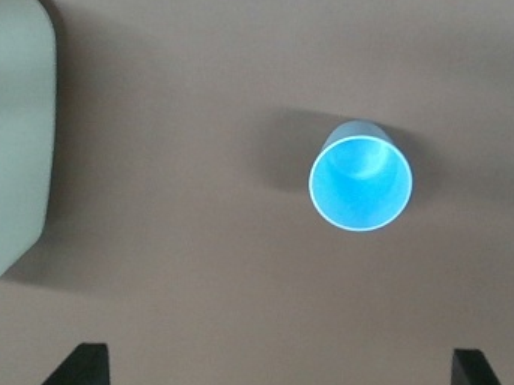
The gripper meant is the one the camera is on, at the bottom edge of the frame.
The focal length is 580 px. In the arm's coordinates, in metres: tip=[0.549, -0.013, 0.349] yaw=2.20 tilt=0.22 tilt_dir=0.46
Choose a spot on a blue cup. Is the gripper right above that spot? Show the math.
Blue cup: pixel (361, 177)
Where the gripper would land: (319, 110)
Gap right in the picture ≈ 0.037 m
Gap up in the picture ≈ -0.061 m
Picture right, in the arm's axes = (cos(yaw), sin(yaw)) = (cos(2.20), sin(2.20)) = (-0.589, 0.808)
Picture up, in the arm's axes = (-sin(yaw), cos(yaw)) = (-0.808, -0.589)
Move = gap right × picture right + gap up × picture up = 0.037 × (-0.589, 0.808) + (-0.061) × (-0.808, -0.589) = (0.027, 0.066) m
Goal = tip + move = (0.549, -0.013) + (0.027, 0.066) = (0.576, 0.053) m
Distance to move = √(0.027² + 0.066²) = 0.071 m
Lined up (within 0.02 m)? 0.071 ≥ 0.02, so no
